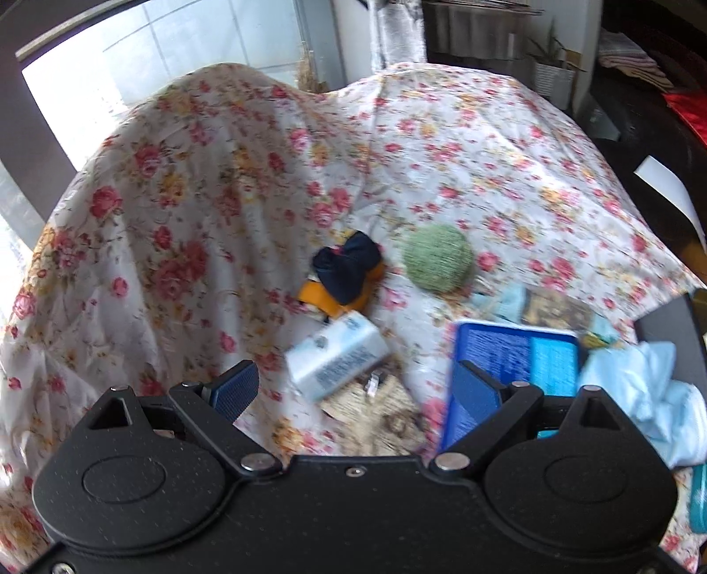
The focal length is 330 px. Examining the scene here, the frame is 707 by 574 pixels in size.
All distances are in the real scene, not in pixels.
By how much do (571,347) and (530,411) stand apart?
0.148 meters

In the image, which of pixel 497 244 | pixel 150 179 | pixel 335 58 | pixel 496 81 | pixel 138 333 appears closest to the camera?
pixel 138 333

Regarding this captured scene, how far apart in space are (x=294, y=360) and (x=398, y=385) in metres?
0.079

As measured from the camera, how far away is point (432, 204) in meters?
0.357

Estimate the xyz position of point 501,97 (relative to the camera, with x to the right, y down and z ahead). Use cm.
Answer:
(23.2, -30.7, 42.8)

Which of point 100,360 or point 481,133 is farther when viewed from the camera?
point 481,133

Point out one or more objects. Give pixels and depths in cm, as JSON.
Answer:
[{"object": "blue box", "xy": [513, 367], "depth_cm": 19.0}, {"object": "flowered cloth", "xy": [212, 186], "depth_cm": 24.1}, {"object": "white tissue pack", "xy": [336, 356], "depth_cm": 22.6}, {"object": "green woolly ball", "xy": [438, 258], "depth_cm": 26.6}]

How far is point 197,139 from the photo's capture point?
0.234 metres

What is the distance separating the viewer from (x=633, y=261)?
0.267m

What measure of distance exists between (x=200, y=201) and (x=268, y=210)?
6.9 centimetres

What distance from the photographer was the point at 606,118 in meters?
0.647

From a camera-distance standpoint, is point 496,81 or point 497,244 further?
point 496,81

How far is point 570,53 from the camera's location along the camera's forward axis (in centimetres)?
67.2

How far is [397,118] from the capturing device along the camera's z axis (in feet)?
1.464

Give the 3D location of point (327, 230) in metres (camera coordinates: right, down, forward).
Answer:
(-0.029, -0.059, 0.332)

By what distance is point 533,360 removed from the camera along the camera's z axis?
0.190 m

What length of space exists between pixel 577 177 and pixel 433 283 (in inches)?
11.59

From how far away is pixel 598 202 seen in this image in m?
0.333
